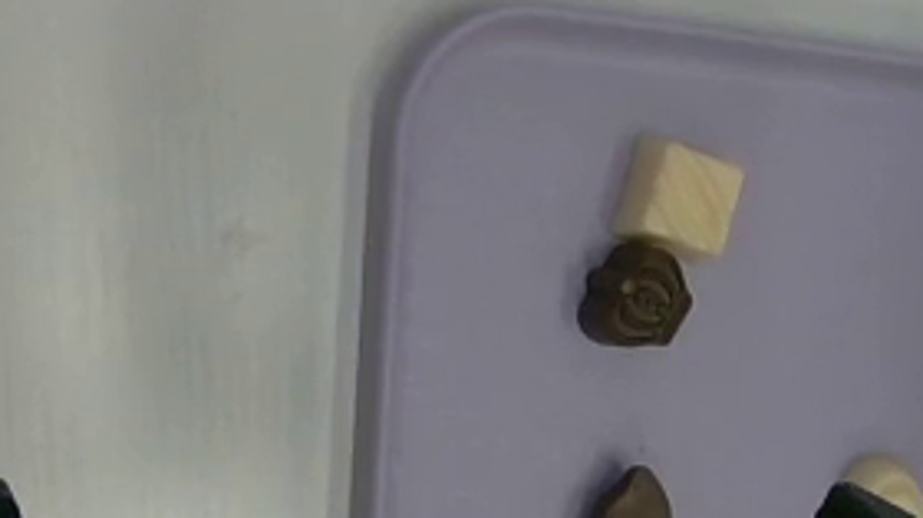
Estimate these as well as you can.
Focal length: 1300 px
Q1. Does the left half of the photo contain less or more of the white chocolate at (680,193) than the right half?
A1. less

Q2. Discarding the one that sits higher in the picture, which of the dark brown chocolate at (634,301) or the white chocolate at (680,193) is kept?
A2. the dark brown chocolate

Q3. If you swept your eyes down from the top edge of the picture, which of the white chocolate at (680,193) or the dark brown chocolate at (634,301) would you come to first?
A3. the white chocolate

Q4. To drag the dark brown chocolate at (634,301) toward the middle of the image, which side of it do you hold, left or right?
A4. left

